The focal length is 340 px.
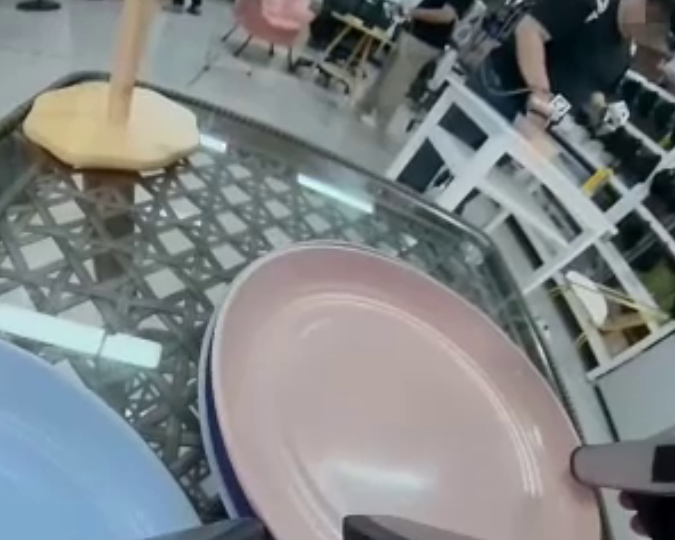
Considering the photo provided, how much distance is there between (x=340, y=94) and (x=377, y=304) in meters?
3.737

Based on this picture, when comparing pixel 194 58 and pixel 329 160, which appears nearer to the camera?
pixel 329 160

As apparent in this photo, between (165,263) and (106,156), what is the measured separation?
0.341 ft

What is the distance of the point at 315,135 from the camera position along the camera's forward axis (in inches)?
92.78

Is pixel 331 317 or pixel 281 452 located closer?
pixel 281 452

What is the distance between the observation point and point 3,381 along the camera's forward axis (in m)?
0.092

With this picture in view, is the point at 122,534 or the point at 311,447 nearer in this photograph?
the point at 122,534

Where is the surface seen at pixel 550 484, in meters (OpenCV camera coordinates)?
(0.131, 0.119, 0.164)

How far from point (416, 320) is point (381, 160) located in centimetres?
258.6

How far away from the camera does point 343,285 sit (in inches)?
7.78

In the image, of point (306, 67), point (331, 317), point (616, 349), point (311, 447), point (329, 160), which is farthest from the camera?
point (306, 67)

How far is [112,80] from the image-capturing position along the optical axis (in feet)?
0.820

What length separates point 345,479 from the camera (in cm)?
13.1

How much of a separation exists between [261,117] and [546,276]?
184.9cm

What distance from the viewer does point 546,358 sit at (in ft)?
1.296

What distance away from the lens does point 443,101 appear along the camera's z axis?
1.473 meters

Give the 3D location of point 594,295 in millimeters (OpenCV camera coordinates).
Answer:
(1263, 69, 1539)

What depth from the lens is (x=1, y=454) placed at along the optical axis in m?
0.085

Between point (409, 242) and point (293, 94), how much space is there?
2.787 m

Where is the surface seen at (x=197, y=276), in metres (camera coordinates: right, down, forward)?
(-0.095, 0.002, 0.226)

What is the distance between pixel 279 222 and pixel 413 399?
0.664 feet

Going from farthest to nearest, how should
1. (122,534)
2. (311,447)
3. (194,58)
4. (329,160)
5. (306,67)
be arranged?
(306,67)
(194,58)
(329,160)
(311,447)
(122,534)

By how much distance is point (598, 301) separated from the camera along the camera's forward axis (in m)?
1.556
